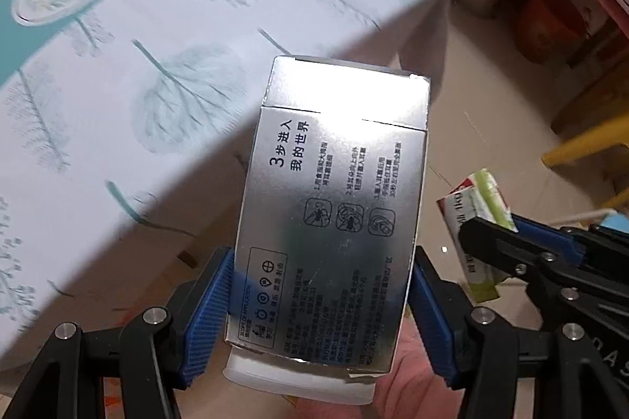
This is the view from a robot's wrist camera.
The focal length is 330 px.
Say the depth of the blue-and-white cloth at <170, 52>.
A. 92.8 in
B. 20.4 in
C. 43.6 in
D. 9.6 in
D. 9.6 in
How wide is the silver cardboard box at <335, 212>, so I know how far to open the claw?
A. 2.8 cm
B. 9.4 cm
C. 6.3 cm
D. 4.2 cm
C. 6.3 cm
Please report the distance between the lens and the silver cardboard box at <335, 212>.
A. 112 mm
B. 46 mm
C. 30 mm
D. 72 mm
A. 112 mm
